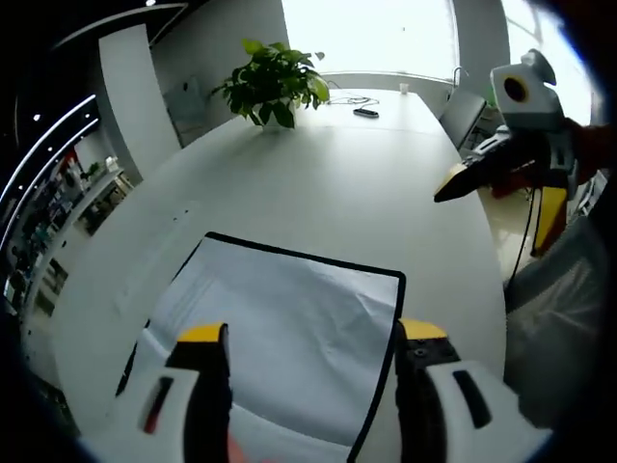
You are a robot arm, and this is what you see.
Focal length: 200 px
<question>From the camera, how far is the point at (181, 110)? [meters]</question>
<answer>2.272</answer>
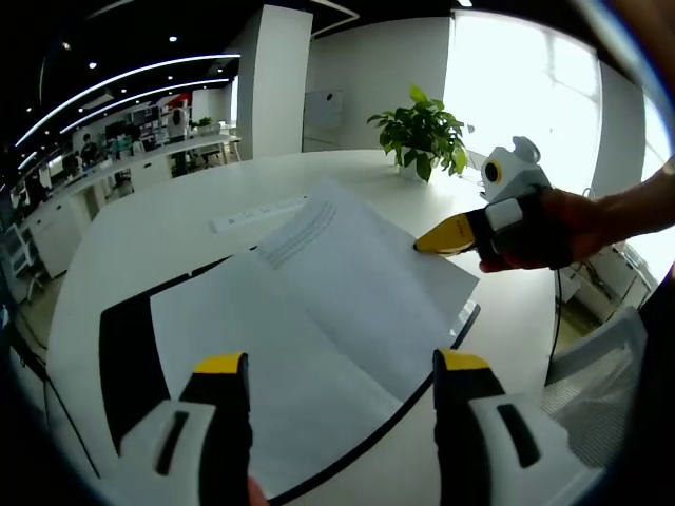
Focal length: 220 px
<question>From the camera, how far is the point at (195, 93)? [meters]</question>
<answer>4.087</answer>
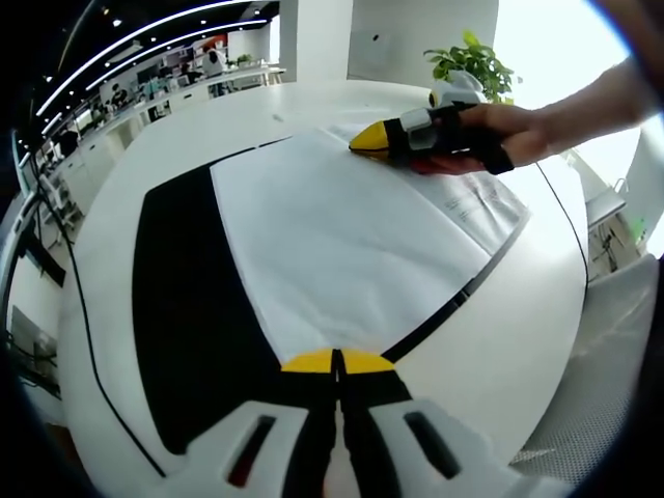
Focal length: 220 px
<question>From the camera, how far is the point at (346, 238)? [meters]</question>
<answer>0.176</answer>
